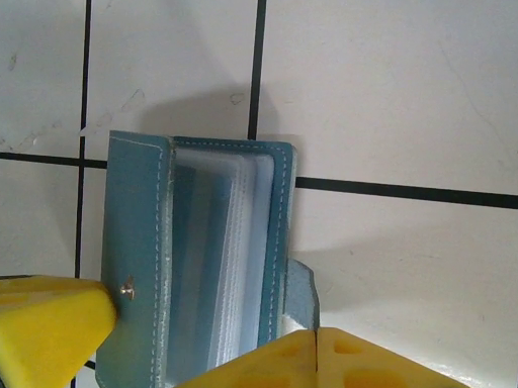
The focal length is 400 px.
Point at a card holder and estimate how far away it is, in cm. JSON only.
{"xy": [201, 281], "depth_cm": 13.7}
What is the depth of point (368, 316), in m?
0.13
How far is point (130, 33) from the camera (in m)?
0.18
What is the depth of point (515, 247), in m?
0.11
